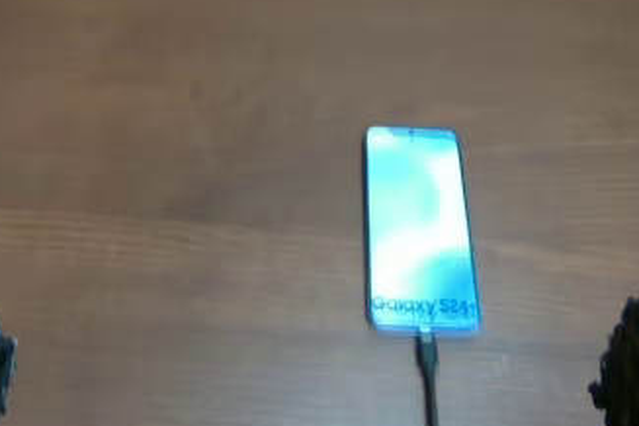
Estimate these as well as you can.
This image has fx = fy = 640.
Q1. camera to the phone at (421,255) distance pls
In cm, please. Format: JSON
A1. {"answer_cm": 44.5}

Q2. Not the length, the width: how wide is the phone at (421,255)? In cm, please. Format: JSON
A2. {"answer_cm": 7.2}

